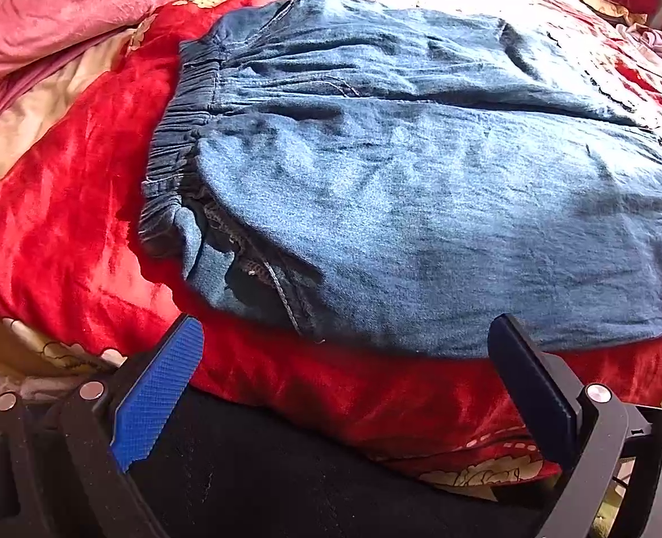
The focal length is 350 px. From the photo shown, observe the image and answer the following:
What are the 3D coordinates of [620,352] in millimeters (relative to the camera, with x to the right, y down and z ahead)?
(176, 59, 158)

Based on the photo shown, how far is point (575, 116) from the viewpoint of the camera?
23.6 centimetres

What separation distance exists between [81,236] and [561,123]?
357 millimetres

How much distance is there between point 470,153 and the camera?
0.645ft

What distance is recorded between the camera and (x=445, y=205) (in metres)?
0.177

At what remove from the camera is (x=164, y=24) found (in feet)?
0.890

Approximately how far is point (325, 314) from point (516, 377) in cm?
8.4

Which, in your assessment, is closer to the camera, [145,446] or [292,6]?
[145,446]

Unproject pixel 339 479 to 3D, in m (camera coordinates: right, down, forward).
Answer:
(0.003, 0.105, 0.152)

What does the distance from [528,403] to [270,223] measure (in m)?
0.123

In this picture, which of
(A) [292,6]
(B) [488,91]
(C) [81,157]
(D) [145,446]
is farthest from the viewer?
(A) [292,6]

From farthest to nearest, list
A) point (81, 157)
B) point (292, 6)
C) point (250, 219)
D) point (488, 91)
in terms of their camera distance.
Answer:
point (292, 6), point (488, 91), point (81, 157), point (250, 219)

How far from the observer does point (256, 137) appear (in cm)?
18.5

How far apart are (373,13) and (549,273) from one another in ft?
0.876

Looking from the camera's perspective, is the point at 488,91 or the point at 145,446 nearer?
the point at 145,446

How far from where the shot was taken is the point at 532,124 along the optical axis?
21.6 centimetres

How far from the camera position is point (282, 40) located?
22.5 centimetres

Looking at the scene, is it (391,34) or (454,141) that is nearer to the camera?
(454,141)

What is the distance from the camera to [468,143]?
0.663ft

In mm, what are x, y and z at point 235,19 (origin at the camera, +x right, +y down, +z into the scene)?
(-88, -217, 245)

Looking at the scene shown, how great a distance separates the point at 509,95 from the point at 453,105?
50 millimetres

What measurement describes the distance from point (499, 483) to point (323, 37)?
0.343 meters

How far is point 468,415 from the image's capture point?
16.2 cm
